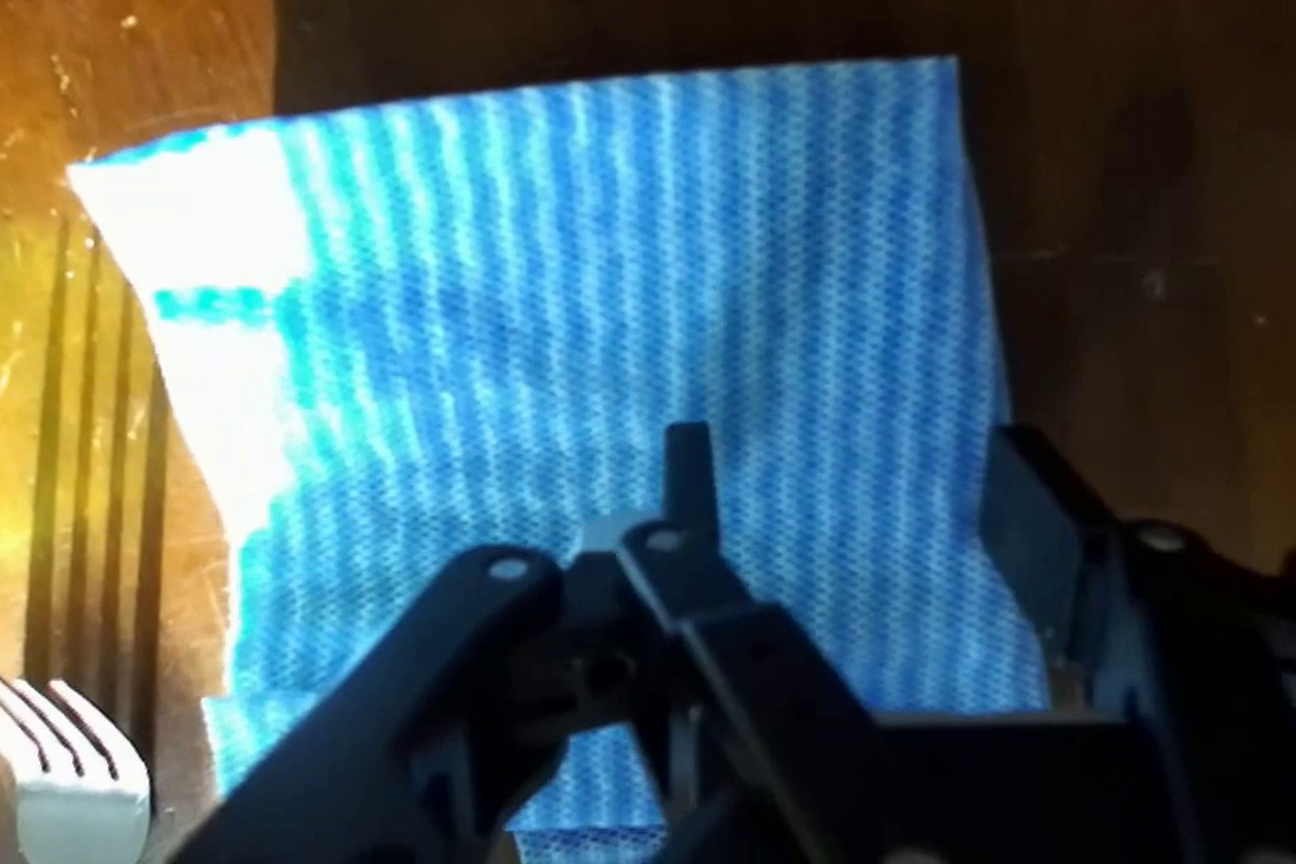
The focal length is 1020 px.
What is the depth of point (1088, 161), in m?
0.167
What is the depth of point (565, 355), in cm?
16.8
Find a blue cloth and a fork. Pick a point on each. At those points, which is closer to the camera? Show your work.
Blue cloth: at (605, 282), depth: about 16.4 cm
Fork: at (83, 781), depth: about 20.8 cm
Compare the depths: 16.4 < 20.8
Closer: blue cloth
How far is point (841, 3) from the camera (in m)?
0.161
